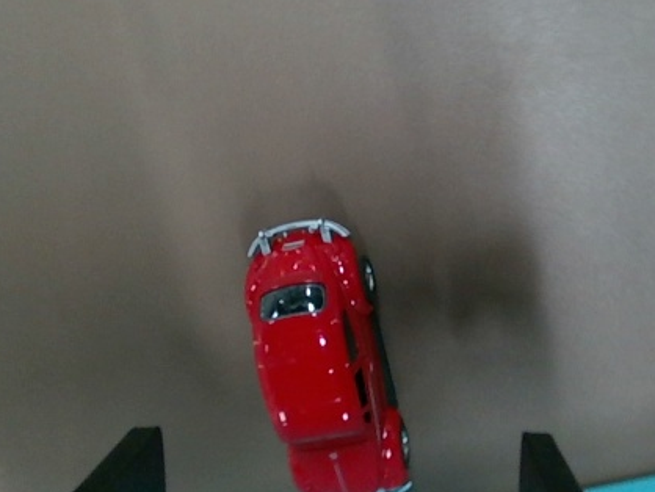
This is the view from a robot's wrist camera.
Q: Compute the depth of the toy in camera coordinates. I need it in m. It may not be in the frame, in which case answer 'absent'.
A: 0.201
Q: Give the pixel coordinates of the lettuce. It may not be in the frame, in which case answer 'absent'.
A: absent
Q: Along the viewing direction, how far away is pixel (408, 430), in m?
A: 0.249
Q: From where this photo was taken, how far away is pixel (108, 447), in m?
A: 0.282
